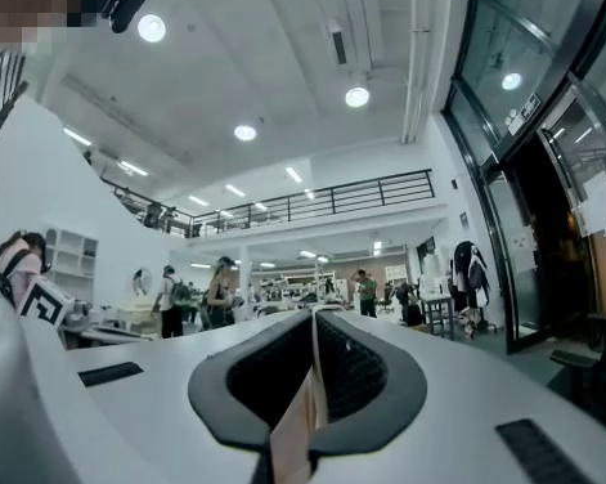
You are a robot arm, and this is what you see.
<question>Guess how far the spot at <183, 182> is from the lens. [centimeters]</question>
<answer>666.6cm</answer>
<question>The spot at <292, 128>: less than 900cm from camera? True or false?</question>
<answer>True</answer>
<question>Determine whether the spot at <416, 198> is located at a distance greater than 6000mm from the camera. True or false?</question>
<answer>False</answer>
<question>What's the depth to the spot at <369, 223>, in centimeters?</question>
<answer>437.4cm</answer>
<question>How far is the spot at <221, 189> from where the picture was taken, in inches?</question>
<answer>307.0in</answer>
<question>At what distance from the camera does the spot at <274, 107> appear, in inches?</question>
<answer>179.1in</answer>
